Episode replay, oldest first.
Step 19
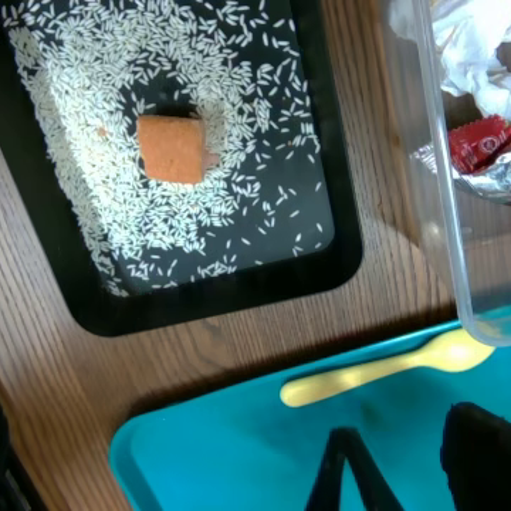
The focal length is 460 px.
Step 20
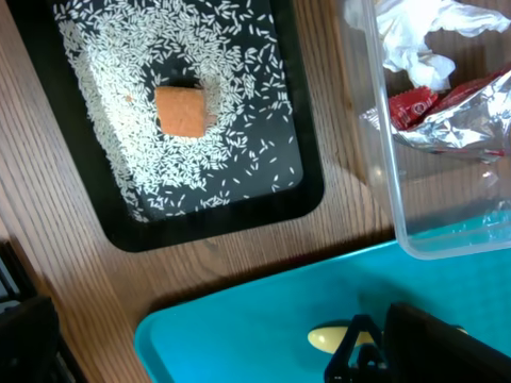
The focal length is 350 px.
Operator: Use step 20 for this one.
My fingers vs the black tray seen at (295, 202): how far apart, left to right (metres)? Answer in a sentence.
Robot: Taken left-right from the claw, the black tray seen at (295, 202) is located 0.064 meters right.
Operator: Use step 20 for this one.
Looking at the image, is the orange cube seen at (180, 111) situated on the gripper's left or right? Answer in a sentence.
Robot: To bring the tool in line with the orange cube seen at (180, 111), nudge it left.
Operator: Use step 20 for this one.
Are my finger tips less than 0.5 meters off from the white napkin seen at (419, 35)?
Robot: yes
